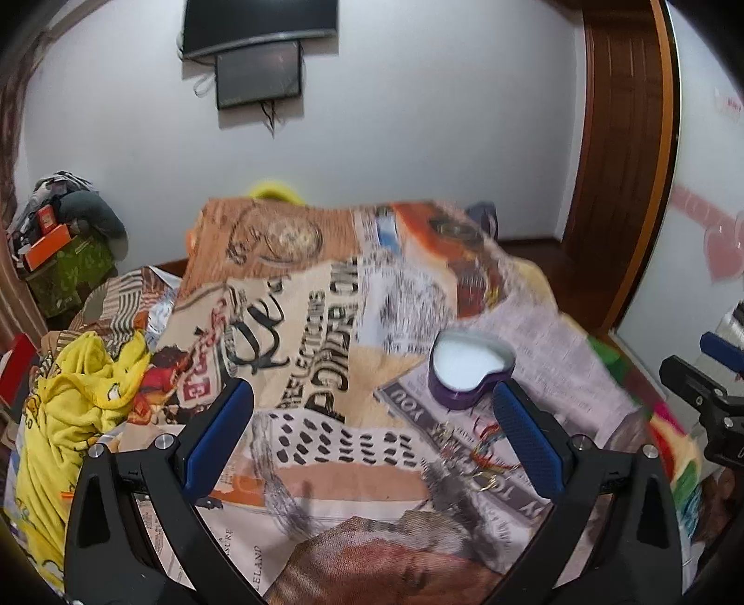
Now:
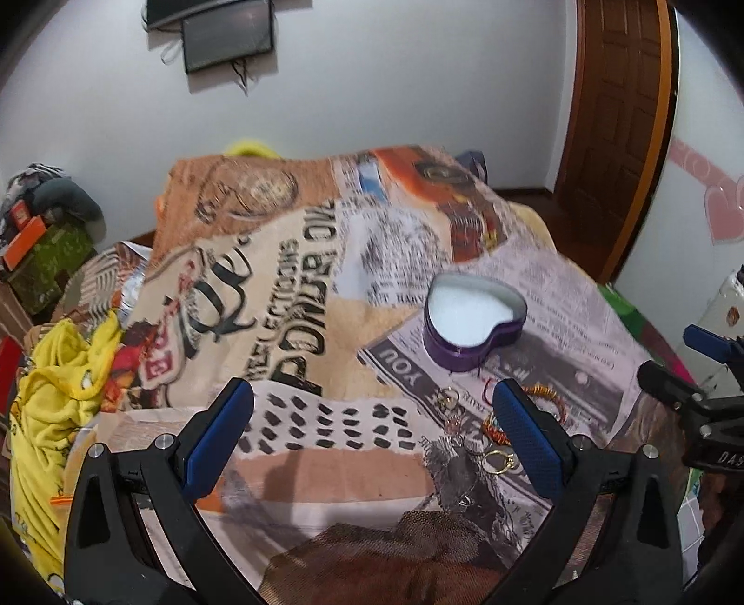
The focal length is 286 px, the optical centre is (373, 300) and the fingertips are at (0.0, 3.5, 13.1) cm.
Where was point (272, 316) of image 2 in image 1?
[302, 357]
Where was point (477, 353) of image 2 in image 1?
[471, 396]
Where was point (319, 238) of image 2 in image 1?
[343, 291]
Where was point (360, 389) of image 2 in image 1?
[374, 420]
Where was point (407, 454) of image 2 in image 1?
[409, 470]
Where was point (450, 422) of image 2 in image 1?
[446, 449]
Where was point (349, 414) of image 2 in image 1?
[365, 438]
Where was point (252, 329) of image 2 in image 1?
[286, 366]
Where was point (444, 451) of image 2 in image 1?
[439, 470]
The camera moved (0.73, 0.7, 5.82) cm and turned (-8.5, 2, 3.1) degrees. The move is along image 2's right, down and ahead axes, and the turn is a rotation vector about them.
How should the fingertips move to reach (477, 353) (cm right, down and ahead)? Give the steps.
Match in image 1: (471, 396)
Lens distortion: too large to triangulate
Estimated depth ~ 21.8 cm
Right of the camera ~ 8.4 cm
Down from the camera ~ 4.3 cm
Offset = (right, down, depth) - fingertips = (8.4, 4.3, 21.8) - (0.0, 3.5, 13.1) = (8.4, 0.8, 8.7) cm
If I closed now, would that point be between the fingertips? no
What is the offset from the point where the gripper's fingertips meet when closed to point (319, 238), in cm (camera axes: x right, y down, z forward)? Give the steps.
Match in image 1: (343, 291)
Lens distortion: too large to triangulate
Estimated depth ~ 33.9 cm
Right of the camera ~ -6.6 cm
Down from the camera ~ -7.6 cm
Offset = (right, down, depth) - fingertips = (-6.6, -7.6, 33.9) - (0.0, 3.5, 13.1) = (-6.6, -11.1, 20.8) cm
If I closed now, would that point be between the fingertips? no
